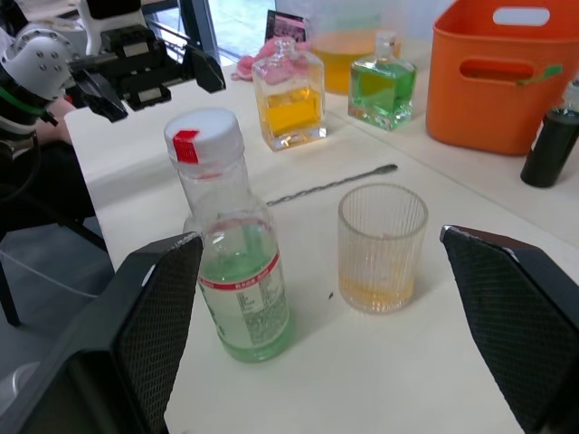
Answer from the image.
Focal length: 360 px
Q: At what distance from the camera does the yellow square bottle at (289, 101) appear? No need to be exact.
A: About 49 cm from the camera.
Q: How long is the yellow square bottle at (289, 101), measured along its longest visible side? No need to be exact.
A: I make the yellow square bottle at (289, 101) about 15 cm.
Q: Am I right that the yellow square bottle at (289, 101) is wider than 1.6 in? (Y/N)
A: Y.
